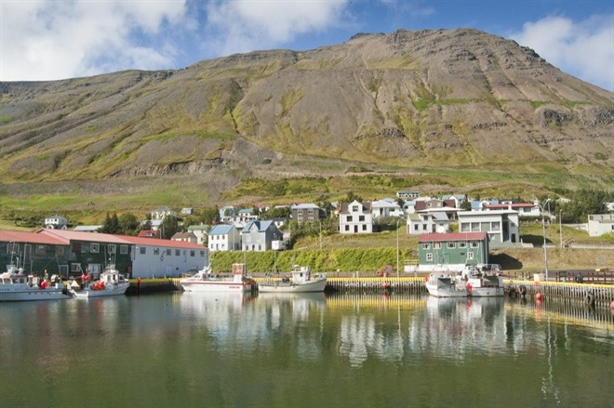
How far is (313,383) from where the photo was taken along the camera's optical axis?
25031 millimetres

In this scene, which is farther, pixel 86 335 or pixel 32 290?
pixel 32 290

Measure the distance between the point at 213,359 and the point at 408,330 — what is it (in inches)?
594

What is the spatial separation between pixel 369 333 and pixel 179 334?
13012mm

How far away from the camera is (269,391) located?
78.2 feet

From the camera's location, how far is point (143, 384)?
82.3 feet

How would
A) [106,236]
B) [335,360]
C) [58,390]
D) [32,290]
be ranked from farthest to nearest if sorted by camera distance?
[106,236], [32,290], [335,360], [58,390]

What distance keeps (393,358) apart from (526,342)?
9.79 m

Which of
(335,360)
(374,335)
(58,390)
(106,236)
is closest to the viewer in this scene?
(58,390)

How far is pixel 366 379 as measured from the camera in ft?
83.6

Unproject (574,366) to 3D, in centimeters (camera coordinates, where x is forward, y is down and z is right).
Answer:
(2777, 801, 1316)

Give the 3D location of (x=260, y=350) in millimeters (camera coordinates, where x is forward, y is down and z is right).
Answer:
(32375, 8436, -2696)

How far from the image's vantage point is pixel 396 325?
41.4 metres

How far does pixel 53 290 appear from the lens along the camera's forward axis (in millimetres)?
63906

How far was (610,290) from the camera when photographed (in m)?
48.7

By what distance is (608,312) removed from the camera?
152ft

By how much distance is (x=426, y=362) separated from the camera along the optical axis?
2873cm

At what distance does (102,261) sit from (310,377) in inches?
2216

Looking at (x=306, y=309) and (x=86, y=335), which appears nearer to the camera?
(x=86, y=335)

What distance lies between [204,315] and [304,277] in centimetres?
2320

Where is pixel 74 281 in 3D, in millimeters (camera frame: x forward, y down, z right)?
(67938, 9299, -27954)

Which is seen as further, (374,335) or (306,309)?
(306,309)

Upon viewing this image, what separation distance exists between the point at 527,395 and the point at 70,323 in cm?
3437
